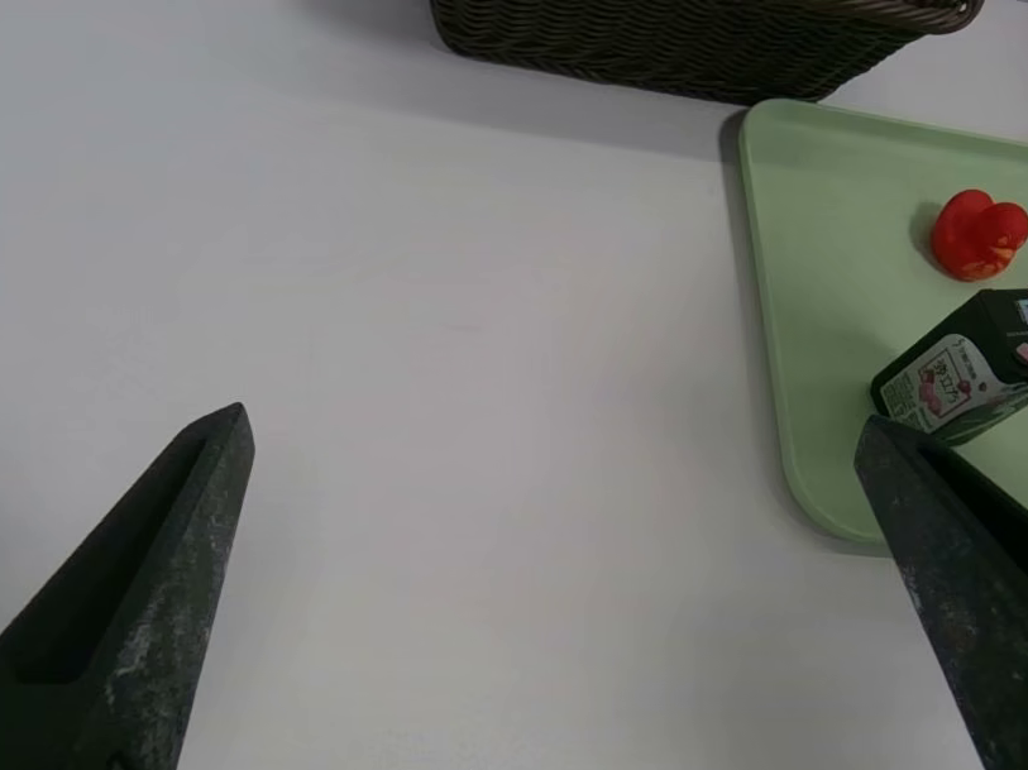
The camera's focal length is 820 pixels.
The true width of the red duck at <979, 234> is 1.7in.
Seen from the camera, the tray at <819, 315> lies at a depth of 16.5in.
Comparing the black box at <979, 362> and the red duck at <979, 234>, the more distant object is the red duck.
